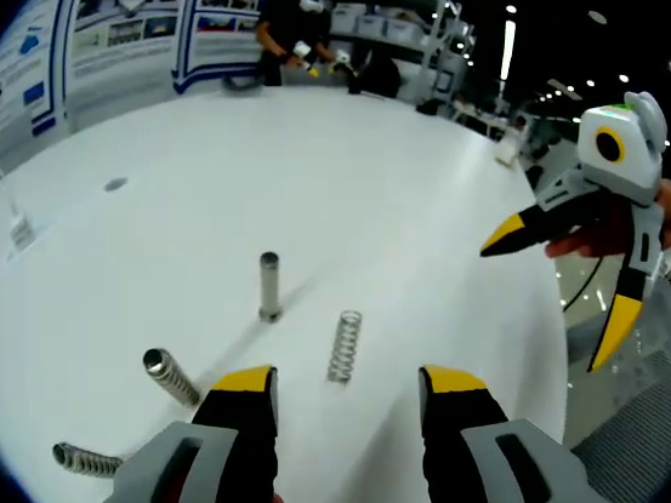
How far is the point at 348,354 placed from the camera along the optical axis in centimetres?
16.5

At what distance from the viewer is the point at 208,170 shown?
318 millimetres

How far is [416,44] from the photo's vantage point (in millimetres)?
1687

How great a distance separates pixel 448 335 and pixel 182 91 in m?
2.30

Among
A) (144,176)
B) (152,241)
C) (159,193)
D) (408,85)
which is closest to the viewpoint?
(152,241)

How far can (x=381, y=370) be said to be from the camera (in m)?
0.16

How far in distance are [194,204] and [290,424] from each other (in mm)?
243

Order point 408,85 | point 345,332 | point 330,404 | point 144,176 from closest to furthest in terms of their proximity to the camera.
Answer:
point 330,404
point 345,332
point 144,176
point 408,85

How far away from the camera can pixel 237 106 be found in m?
0.64

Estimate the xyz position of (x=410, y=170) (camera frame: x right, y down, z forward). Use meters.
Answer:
(0.139, -0.151, 0.447)

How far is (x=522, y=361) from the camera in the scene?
0.575 ft

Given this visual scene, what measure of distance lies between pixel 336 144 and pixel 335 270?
0.34m

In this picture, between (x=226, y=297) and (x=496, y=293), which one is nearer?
(x=226, y=297)

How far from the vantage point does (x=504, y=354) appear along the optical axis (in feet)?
0.59

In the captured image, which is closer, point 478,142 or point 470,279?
point 470,279

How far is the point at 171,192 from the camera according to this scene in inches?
10.48

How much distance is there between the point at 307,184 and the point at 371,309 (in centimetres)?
19.7

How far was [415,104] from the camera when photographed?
1904 millimetres

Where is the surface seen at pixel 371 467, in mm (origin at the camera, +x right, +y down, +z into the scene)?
(20, 125, 109)

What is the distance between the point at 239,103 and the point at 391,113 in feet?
1.96

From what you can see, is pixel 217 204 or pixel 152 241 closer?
pixel 152 241

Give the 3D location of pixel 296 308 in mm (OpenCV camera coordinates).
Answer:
(-29, 42, 188)

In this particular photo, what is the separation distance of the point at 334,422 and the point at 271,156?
1.208 feet
